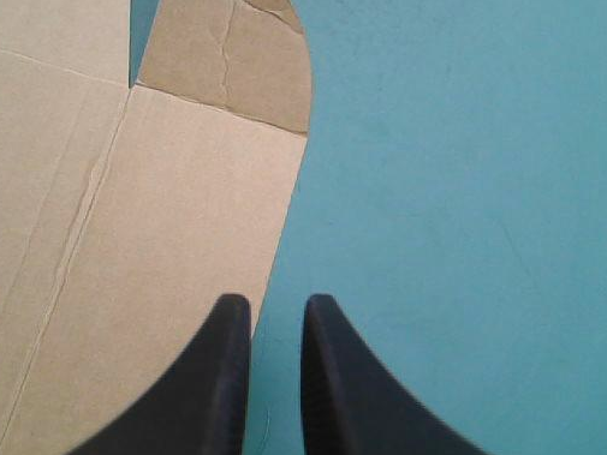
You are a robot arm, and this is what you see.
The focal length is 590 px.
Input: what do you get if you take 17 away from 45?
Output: 45 minus 17 is 28.
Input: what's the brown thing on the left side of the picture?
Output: a piece of flattened cardboard
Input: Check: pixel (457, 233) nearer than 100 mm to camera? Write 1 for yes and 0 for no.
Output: 0
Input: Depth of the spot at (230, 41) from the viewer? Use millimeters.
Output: Roughly 327 mm
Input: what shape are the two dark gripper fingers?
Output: tapered, narrowing toward the tips
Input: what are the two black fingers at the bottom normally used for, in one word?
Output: gripping
